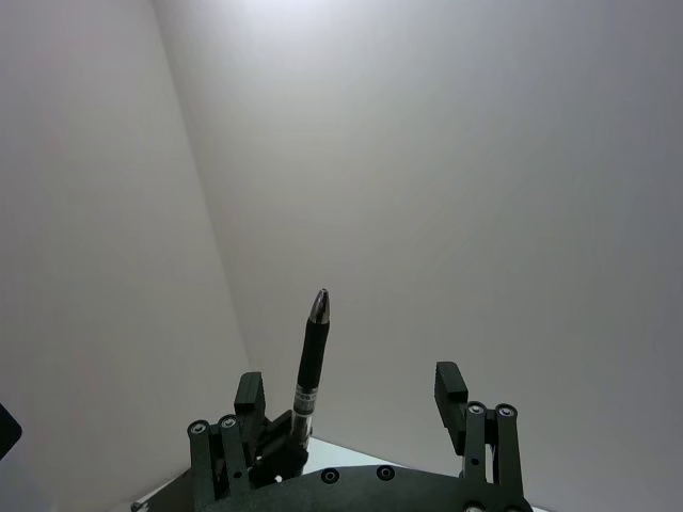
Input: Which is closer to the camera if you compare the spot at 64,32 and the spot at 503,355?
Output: Closer: the spot at 503,355
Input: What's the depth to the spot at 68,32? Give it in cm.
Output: That's 68.3 cm.
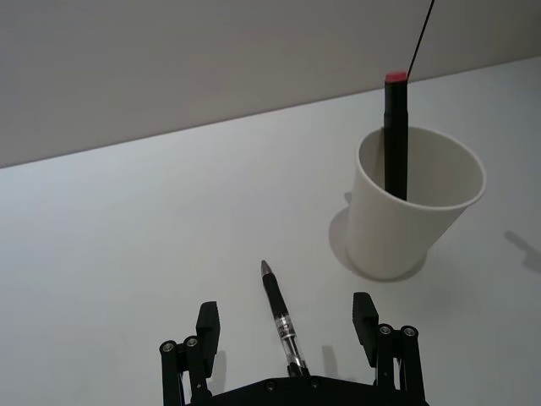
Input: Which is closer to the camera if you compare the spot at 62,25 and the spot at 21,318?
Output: Closer: the spot at 21,318
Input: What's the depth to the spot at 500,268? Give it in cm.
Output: That's 30.6 cm.
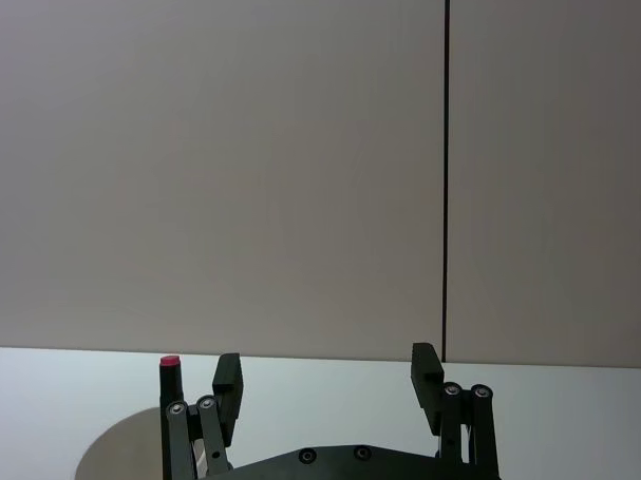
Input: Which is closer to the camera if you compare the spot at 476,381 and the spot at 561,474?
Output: Closer: the spot at 561,474
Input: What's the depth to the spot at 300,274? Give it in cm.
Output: That's 49.2 cm.
